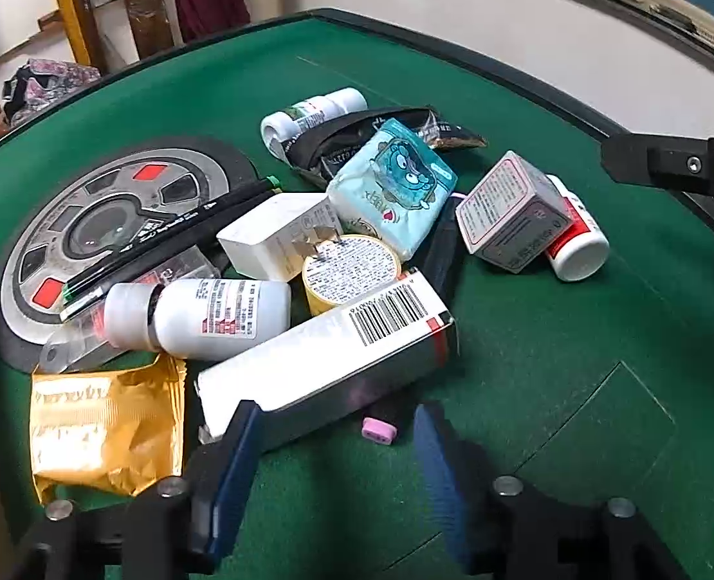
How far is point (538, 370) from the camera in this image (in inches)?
6.51

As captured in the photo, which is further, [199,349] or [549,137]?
[549,137]

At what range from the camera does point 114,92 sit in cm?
41.7

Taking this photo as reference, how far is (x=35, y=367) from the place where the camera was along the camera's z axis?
16.5cm

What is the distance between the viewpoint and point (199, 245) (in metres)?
0.20

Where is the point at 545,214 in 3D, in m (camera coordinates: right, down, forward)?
(0.089, -0.036, 0.171)

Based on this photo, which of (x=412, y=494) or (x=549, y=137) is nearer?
(x=412, y=494)

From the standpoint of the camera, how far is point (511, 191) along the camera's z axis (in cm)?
17.4

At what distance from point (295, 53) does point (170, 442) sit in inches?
18.46

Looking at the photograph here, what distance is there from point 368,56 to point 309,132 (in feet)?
0.88

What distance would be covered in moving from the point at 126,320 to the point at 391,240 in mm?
125

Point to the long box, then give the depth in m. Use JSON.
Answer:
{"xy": [321, 363], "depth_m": 0.137}

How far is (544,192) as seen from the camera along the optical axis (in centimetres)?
16.9

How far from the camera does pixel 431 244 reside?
198mm

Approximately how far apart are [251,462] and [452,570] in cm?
8.7

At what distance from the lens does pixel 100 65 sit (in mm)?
1458

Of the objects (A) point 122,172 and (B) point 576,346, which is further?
(A) point 122,172

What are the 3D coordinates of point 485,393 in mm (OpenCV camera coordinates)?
(56, 44, 160)
